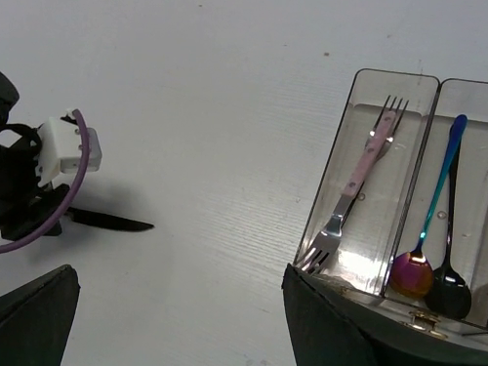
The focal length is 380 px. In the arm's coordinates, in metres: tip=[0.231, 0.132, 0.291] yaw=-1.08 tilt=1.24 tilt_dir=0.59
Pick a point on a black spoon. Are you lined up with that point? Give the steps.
Black spoon: at (450, 289)
Where the gripper would land if it went straight down: (267, 332)
Offset right in the picture ≈ 0.170 m
Offset up in the picture ≈ 0.033 m
Picture right, in the arm's axes = (cos(yaw), sin(yaw)) = (cos(-1.08), sin(-1.08)) = (0.471, -0.882)
Picture up, in the arm's axes = (-sin(yaw), cos(yaw)) = (0.882, 0.471)
Move = offset right × picture right + offset up × picture up = 0.170 × (0.471, -0.882) + 0.033 × (0.882, 0.471) = (0.109, -0.134) m
Target = tip + move = (0.231, 0.132) + (0.109, -0.134) = (0.340, -0.002) m
Length of the move = √(0.109² + (-0.134)²) = 0.173 m
Lined up (within 0.02 m)? 0.173 ≥ 0.02, so no
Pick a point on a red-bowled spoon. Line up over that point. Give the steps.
Red-bowled spoon: at (412, 274)
Where the gripper would land if it went straight down: (267, 332)
Offset right in the picture ≈ 0.139 m
Offset up in the picture ≈ 0.046 m
Picture right, in the arm's axes = (cos(yaw), sin(yaw)) = (cos(-1.08), sin(-1.08)) = (0.471, -0.882)
Picture up, in the arm's axes = (-sin(yaw), cos(yaw)) = (0.882, 0.471)
Move = offset right × picture right + offset up × picture up = 0.139 × (0.471, -0.882) + 0.046 × (0.882, 0.471) = (0.106, -0.101) m
Target = tip + move = (0.231, 0.132) + (0.106, -0.101) = (0.337, 0.031) m
Length of the move = √(0.106² + (-0.101)²) = 0.146 m
Lined up to begin with (within 0.02 m)? 0.146 ≥ 0.02, so no
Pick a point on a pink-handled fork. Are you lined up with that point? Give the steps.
Pink-handled fork: at (359, 176)
Where the gripper would land if it went straight down: (267, 332)
Offset right in the picture ≈ 0.106 m
Offset up in the picture ≈ 0.147 m
Picture right, in the arm's axes = (cos(yaw), sin(yaw)) = (cos(-1.08), sin(-1.08)) = (0.471, -0.882)
Picture up, in the arm's axes = (-sin(yaw), cos(yaw)) = (0.882, 0.471)
Move = offset right × picture right + offset up × picture up = 0.106 × (0.471, -0.882) + 0.147 × (0.882, 0.471) = (0.180, -0.024) m
Target = tip + move = (0.231, 0.132) + (0.180, -0.024) = (0.411, 0.108) m
Length of the move = √(0.180² + (-0.024)²) = 0.182 m
Lined up (within 0.02 m)? 0.182 ≥ 0.02, so no
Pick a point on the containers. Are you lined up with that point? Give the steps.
Containers: at (397, 77)
Where the gripper would land if it went straight down: (267, 332)
Offset right in the picture ≈ 0.156 m
Offset up in the picture ≈ 0.249 m
Picture right, in the arm's axes = (cos(yaw), sin(yaw)) = (cos(-1.08), sin(-1.08)) = (0.471, -0.882)
Picture up, in the arm's axes = (-sin(yaw), cos(yaw)) = (0.882, 0.471)
Move = offset right × picture right + offset up × picture up = 0.156 × (0.471, -0.882) + 0.249 × (0.882, 0.471) = (0.293, -0.020) m
Target = tip + move = (0.231, 0.132) + (0.293, -0.020) = (0.524, 0.112) m
Length of the move = √(0.293² + (-0.020)²) = 0.294 m
Lined up (within 0.02 m)? 0.294 ≥ 0.02, so no
